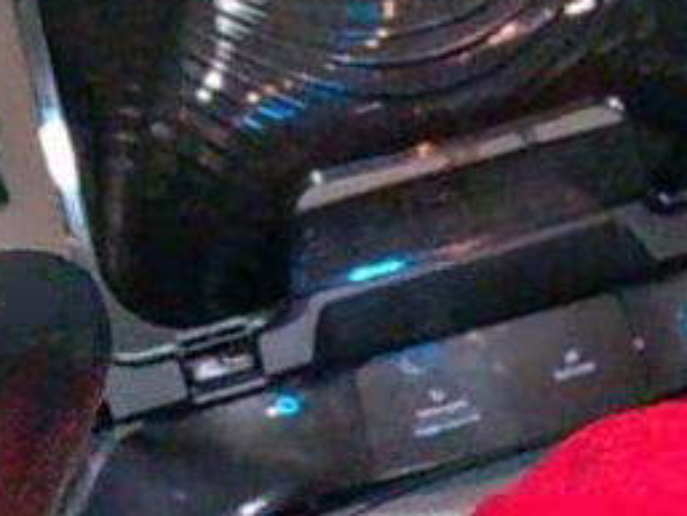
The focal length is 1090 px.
d(the surface at column 618, row 421, the surface at column 437, row 276)	14.2 in
depth of the surface at column 196, row 100	26.8 in
estimated depth of the surface at column 437, row 276	27.0 in
depth reading for the surface at column 618, row 421	13.0 in
distance from camera to the surface at column 89, row 244	27.6 in
